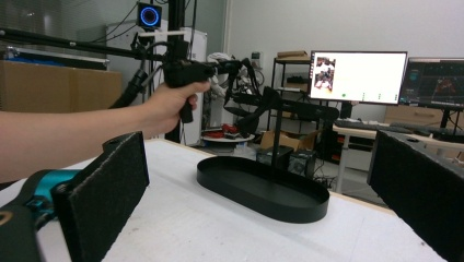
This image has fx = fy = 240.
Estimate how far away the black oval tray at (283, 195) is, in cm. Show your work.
Actual span ≈ 29.3 cm
Edges: (197, 165), (326, 211)
Apparent span = √((326 - 197)² + (211 - 165)²) = 137 px
Depth = focal length · actual span / apparent span = 240 · 29.3 / 137 = 51.3 cm
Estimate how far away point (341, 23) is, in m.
2.865
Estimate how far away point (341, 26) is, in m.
2.870
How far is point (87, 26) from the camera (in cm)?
269.5
